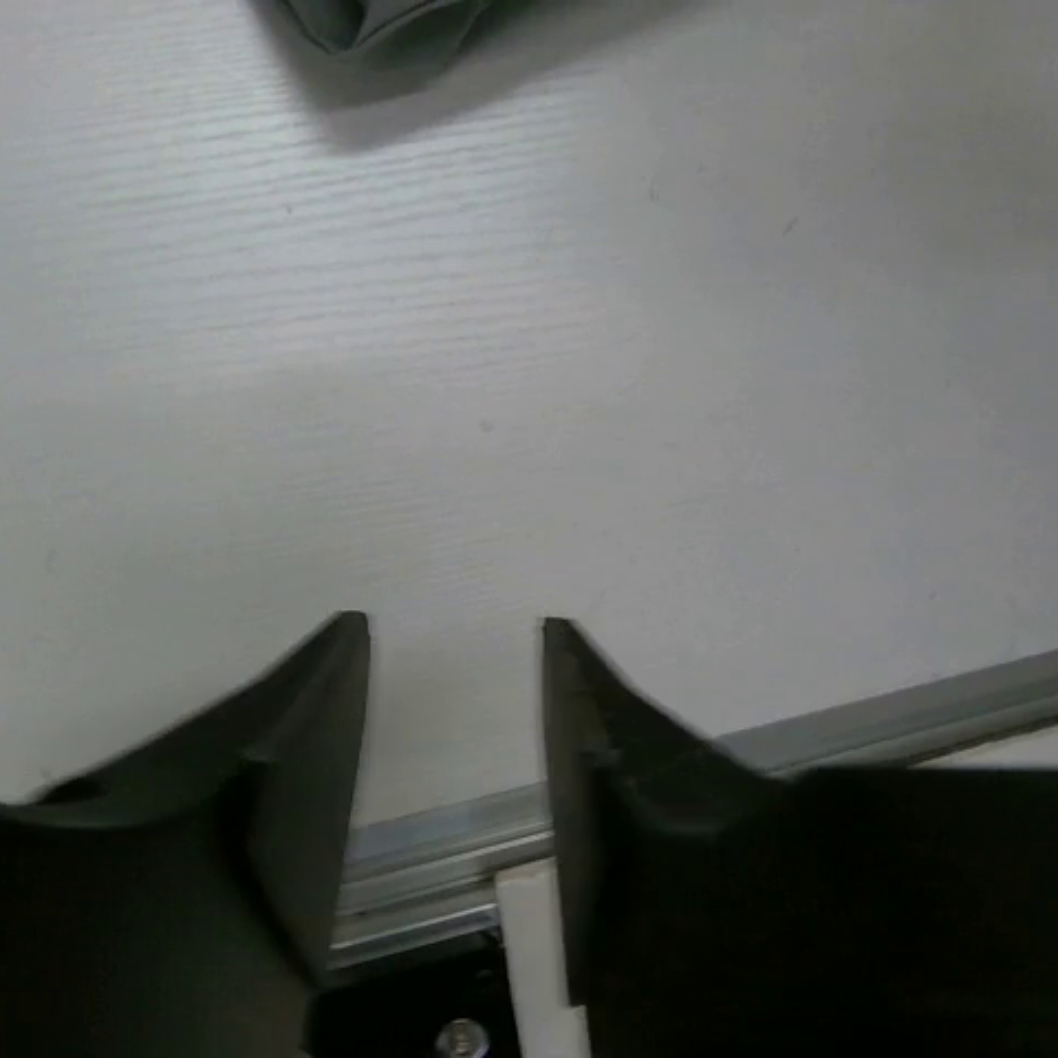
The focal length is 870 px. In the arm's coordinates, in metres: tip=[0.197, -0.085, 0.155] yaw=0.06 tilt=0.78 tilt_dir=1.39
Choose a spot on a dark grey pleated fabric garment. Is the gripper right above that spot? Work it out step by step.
Dark grey pleated fabric garment: pixel (404, 38)
Where the gripper would land: (373, 526)
Gap right in the image ≈ 0.011 m
Gap up in the image ≈ 0.156 m
Image right, in the arm's axes = (cos(yaw), sin(yaw)) = (cos(0.06), sin(0.06)) = (0.998, 0.060)
Image up, in the arm's axes = (-sin(yaw), cos(yaw)) = (-0.060, 0.998)
Move = gap right × image right + gap up × image up = 0.011 × (0.998, 0.060) + 0.156 × (-0.060, 0.998) = (0.002, 0.156) m
Goal = tip + move = (0.197, -0.085) + (0.002, 0.156) = (0.199, 0.071) m
Length of the move = √(0.002² + 0.156²) = 0.156 m
Lined up (within 0.02 m)? 0.156 ≥ 0.02, so no
